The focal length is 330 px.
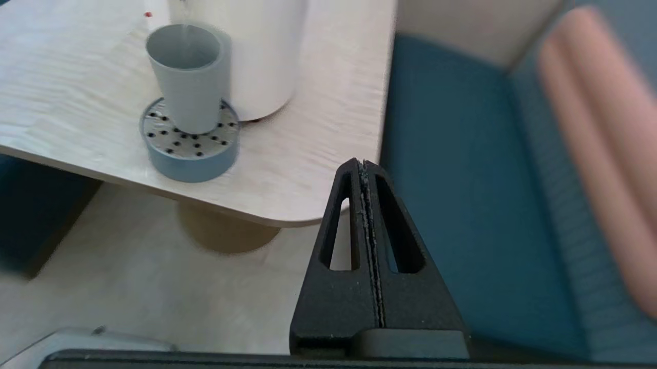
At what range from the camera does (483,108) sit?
1.126 meters

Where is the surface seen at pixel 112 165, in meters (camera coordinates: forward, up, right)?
(0.414, 0.026, -0.275)

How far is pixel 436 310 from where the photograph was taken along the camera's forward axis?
0.226ft

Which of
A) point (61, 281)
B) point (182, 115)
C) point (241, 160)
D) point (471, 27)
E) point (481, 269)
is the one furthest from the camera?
point (471, 27)

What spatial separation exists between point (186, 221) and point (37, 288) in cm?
42.9

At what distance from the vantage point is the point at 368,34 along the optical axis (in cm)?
69.1

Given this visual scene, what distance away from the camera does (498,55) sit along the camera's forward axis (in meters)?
1.363

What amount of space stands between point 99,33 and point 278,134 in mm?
349

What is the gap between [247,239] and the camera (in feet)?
3.743

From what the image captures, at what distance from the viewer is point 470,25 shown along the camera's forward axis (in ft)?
4.197

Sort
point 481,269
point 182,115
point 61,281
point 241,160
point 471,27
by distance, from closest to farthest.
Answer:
point 182,115
point 241,160
point 481,269
point 61,281
point 471,27

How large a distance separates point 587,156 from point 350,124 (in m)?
0.738

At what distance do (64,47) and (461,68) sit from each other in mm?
1193

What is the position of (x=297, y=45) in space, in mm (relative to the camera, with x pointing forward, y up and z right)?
(450, 192, -44)

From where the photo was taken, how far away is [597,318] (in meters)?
0.753

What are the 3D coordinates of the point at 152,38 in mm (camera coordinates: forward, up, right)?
(354, 160, -191)

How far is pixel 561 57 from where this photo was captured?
1051 millimetres

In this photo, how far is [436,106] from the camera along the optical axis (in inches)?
42.83

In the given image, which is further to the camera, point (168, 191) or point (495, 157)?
point (495, 157)

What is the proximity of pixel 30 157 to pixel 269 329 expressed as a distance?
2.569 ft

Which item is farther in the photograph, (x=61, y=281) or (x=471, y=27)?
(x=471, y=27)

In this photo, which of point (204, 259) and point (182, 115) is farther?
point (204, 259)

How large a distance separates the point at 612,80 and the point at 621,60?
5.3cm
